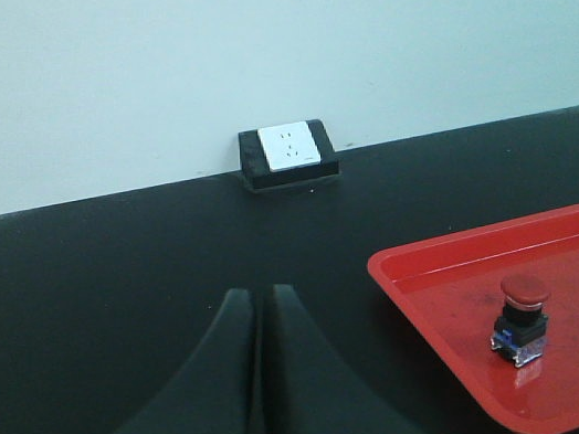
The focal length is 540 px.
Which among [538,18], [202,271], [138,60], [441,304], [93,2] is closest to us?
[441,304]

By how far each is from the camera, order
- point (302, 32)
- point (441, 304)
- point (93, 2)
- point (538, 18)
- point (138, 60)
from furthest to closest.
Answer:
point (538, 18), point (302, 32), point (138, 60), point (93, 2), point (441, 304)

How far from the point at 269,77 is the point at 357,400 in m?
0.848

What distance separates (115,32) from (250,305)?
77.3 cm

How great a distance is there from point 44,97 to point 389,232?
539 mm

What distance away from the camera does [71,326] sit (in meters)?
0.596

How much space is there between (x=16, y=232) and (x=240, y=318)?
801mm

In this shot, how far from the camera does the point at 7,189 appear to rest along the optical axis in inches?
33.01

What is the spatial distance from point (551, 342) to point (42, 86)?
72.8 centimetres

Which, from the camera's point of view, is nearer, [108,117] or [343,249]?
[343,249]

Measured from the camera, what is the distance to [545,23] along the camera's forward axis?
1000 millimetres

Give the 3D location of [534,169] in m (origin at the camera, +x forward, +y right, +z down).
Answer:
(0.866, 0.377, -0.074)

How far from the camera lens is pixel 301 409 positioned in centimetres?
7.5

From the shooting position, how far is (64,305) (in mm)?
632

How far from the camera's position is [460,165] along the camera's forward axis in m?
0.897

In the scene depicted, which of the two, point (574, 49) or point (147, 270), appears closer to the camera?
point (147, 270)

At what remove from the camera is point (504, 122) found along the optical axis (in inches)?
41.38

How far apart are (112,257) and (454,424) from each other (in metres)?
0.463

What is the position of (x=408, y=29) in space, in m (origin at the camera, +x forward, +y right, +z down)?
(0.923, 0.201, -0.318)

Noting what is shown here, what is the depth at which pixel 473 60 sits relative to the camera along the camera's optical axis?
3.246 ft

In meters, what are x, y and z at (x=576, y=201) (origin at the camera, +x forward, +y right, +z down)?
(0.767, 0.388, -0.022)

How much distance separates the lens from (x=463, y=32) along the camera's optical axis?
0.958m

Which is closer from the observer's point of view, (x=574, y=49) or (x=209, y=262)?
(x=209, y=262)
